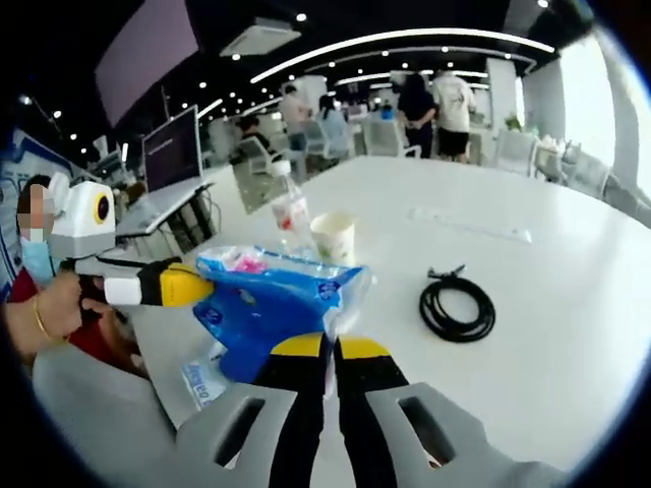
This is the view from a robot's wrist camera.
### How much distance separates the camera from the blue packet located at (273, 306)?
13.9 centimetres.

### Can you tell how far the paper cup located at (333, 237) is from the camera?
30.4 centimetres.

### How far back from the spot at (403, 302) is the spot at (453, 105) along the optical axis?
147.7 centimetres.

